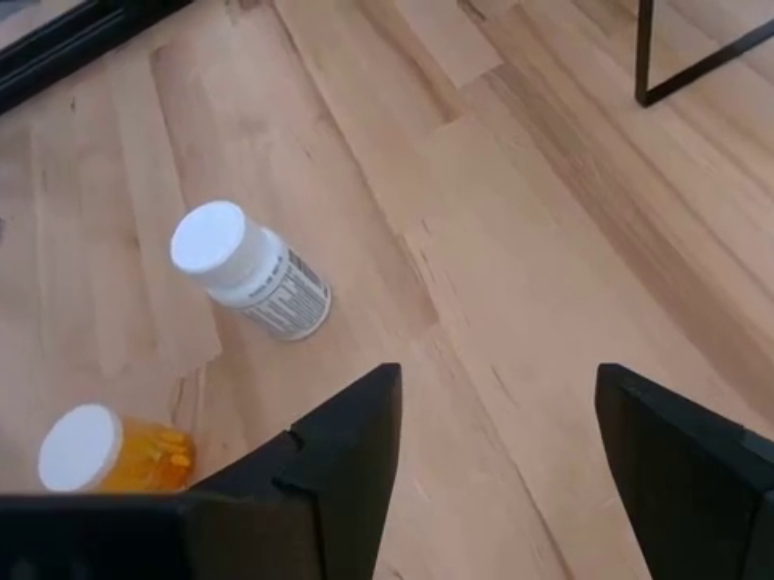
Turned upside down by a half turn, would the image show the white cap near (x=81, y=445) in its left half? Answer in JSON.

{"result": "no"}

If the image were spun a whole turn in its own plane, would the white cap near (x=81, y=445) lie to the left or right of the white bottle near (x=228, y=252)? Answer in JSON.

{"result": "left"}

